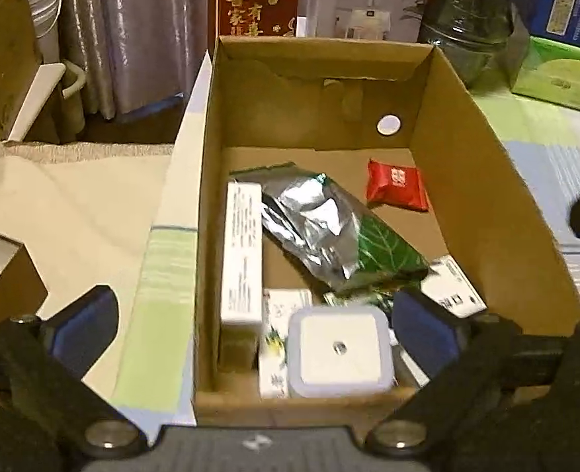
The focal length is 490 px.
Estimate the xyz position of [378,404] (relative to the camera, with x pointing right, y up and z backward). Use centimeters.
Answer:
(4.0, -7.5, -20.9)

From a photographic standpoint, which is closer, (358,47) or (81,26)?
(358,47)

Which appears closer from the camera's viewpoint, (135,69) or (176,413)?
(176,413)

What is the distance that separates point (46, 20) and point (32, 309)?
39.32 inches

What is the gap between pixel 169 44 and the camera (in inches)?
63.81

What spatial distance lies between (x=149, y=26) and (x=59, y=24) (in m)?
0.315

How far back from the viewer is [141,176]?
2.820 ft

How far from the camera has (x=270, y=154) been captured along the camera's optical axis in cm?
50.5

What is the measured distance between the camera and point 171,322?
37.0cm

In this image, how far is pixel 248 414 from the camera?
205 mm

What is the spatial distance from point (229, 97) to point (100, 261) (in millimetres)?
402

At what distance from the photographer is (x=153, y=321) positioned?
36.9 centimetres

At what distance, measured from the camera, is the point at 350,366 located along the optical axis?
294 millimetres

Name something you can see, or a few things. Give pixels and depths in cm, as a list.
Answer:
- red sweet [397,186]: 45.3 cm
- open cardboard box [471,149]: 38.0 cm
- white medicine carton [243,255]: 32.6 cm
- silver-green foil packet [332,229]: 38.6 cm

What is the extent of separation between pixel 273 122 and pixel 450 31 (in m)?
0.262

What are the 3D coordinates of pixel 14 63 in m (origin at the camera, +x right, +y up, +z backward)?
(-0.675, 0.409, -1.023)

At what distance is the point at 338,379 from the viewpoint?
0.288 meters

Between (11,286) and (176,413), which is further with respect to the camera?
(11,286)
